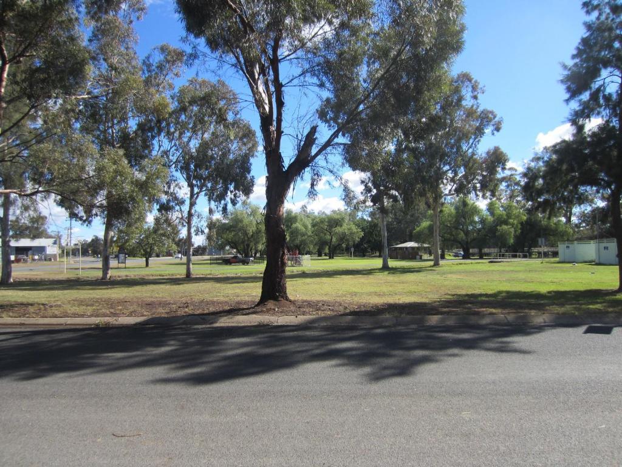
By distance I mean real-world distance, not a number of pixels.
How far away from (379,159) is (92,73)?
404 inches

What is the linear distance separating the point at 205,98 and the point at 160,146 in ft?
53.6

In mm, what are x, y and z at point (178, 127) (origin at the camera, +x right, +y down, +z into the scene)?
(-8570, -6836, 26750)

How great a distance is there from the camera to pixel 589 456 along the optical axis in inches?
134

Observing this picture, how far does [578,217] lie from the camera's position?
2840 inches

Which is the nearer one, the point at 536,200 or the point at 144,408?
the point at 144,408

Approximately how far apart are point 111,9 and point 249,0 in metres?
4.68

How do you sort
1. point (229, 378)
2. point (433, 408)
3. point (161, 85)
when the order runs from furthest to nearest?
point (161, 85)
point (229, 378)
point (433, 408)

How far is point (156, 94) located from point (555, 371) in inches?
815

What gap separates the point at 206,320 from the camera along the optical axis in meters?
10.0

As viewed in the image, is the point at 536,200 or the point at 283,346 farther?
the point at 536,200

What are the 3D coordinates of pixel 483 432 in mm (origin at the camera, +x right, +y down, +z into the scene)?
(1616, 1866, 3869)

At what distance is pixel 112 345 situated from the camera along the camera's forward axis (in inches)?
297

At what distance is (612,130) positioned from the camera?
523 inches

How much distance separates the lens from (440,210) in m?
37.9

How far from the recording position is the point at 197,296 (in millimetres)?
15078

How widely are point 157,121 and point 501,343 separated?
64.8ft

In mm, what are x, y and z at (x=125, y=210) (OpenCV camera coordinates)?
(-5948, -730, 13219)

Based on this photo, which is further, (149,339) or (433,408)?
(149,339)

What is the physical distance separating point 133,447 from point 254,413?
1225 millimetres

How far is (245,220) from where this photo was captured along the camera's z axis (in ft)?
206

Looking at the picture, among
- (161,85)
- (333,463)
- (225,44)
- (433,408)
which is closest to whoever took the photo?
(333,463)

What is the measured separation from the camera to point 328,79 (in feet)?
36.9
